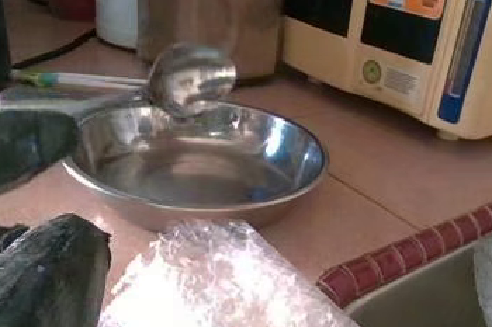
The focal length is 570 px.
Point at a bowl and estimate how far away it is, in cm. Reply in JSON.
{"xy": [236, 160], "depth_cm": 38.8}
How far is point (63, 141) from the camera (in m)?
0.248
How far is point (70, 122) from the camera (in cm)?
25.5
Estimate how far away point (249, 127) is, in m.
0.398
